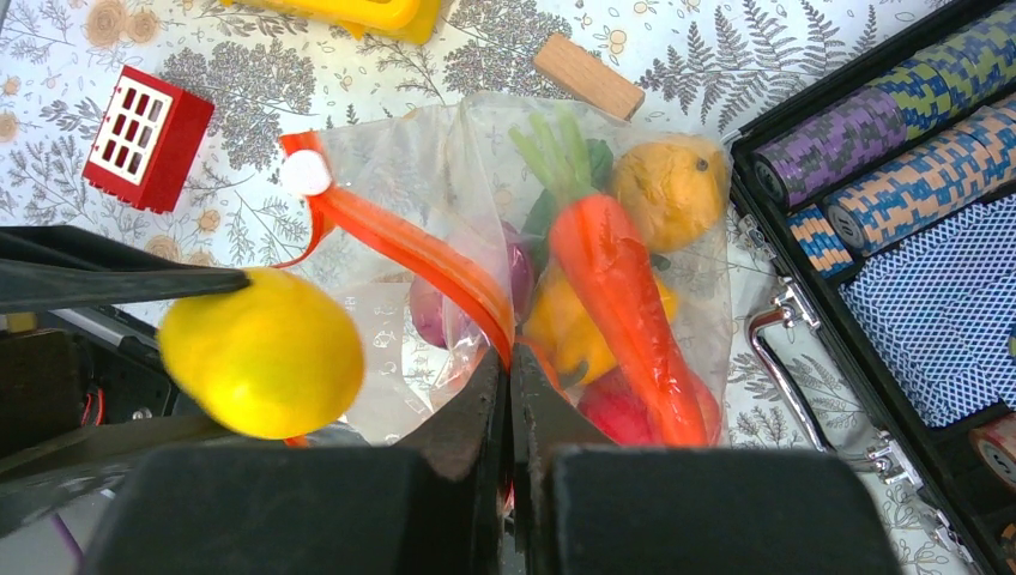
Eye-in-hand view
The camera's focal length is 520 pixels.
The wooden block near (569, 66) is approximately 0.028 meters in width.
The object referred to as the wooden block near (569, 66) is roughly 0.076 meters long.
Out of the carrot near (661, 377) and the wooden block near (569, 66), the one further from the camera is the wooden block.
